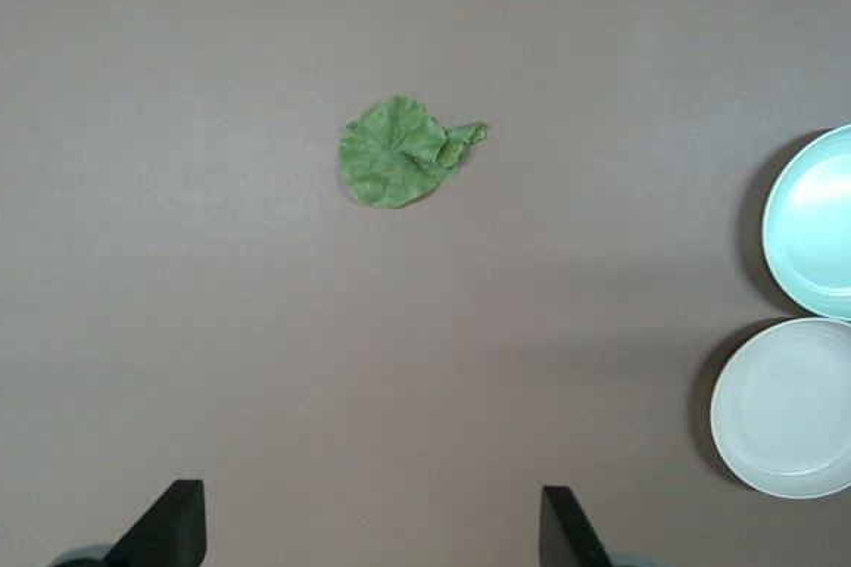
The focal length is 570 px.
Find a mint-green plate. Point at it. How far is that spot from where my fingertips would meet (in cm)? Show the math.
Where the fingertips would meet: at (373, 513), depth ≈ 16.4 cm
Mint-green plate: at (819, 224), depth ≈ 58.1 cm
Ahead = object depth - fingertip depth = 58.1 - 16.4 = 41.7 cm
Right of the fingertips ≈ 43.2 cm
Down from the fingertips ≈ -13.8 cm
Total distance = √(ahead² + right² + down²) = √(41.7² + 43.2² + (-13.8)²) = 61.6 cm
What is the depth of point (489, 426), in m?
0.63
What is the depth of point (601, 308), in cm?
60.9
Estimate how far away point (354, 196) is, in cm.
60.0
